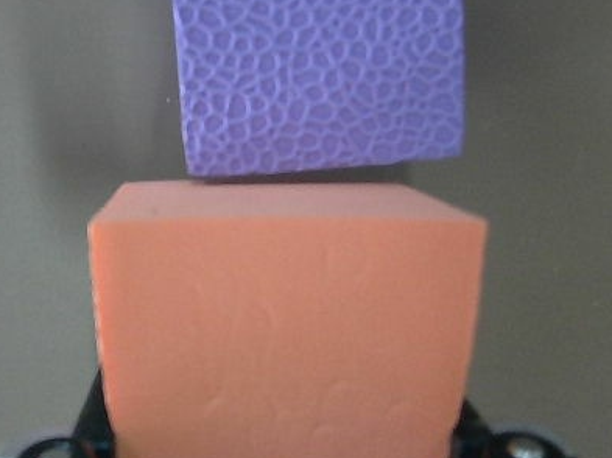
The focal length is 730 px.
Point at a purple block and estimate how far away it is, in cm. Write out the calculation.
Position in the image: (321, 19)
Opposite edges: (174, 33), (463, 7)
Size in the image = √((463 − 174)² + (33 − 7)²) = 290 px
Actual size ≈ 5.8 cm
Distance = focal length × actual size ÷ size in the image = 730 × 5.8 ÷ 290 = 14.6 cm
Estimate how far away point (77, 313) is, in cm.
22.3
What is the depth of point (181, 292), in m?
0.12
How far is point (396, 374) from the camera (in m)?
0.12
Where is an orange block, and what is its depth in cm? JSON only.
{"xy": [291, 362], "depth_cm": 11.9}
